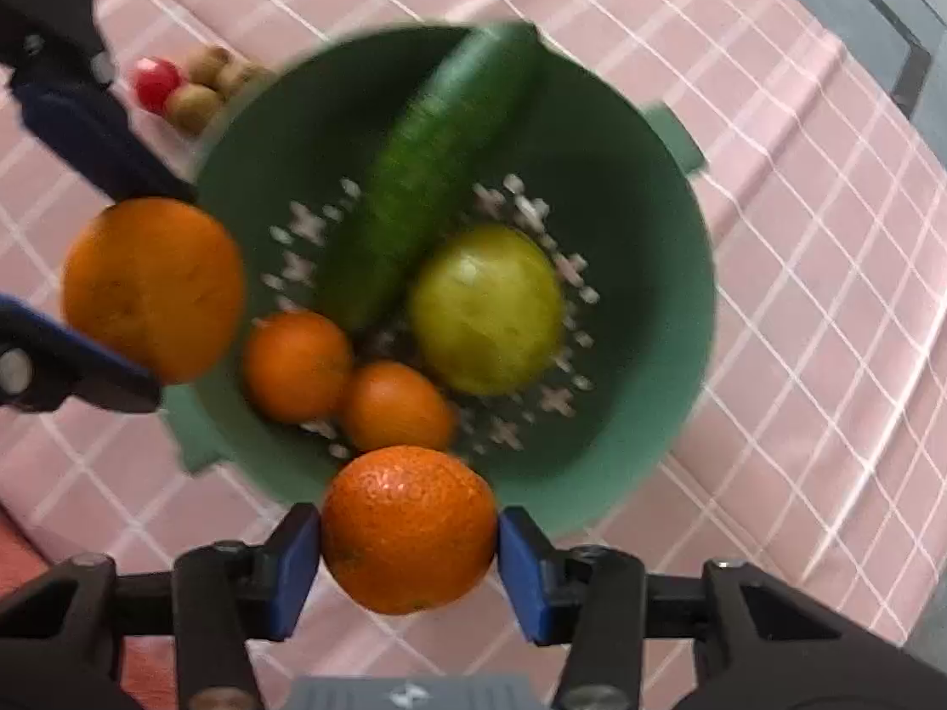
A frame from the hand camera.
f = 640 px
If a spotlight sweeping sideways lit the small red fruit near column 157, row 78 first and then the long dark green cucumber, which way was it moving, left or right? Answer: right
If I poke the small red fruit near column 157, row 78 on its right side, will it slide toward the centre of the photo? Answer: no
